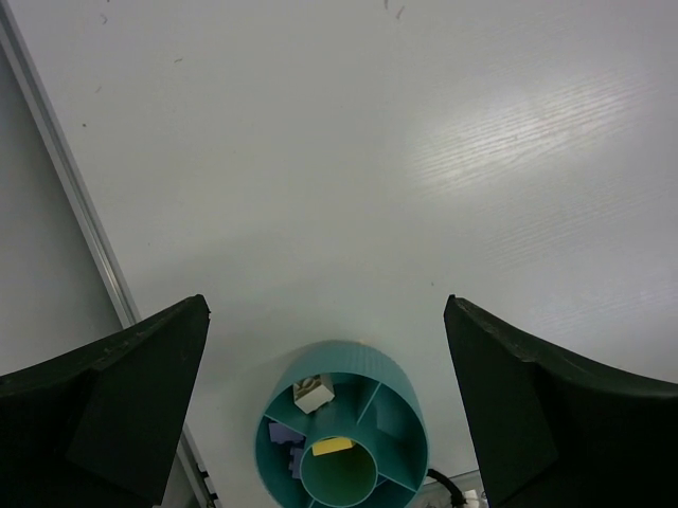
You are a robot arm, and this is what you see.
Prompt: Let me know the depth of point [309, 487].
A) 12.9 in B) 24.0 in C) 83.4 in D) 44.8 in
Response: A) 12.9 in

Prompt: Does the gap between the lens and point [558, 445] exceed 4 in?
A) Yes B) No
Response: B) No

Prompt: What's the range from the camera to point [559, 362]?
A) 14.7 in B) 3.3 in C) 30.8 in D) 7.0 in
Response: B) 3.3 in

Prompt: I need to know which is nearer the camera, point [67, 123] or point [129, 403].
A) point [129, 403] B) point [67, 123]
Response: A) point [129, 403]

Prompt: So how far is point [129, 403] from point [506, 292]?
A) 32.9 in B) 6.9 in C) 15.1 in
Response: C) 15.1 in

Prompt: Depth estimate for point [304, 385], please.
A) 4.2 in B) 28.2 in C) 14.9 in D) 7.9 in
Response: C) 14.9 in

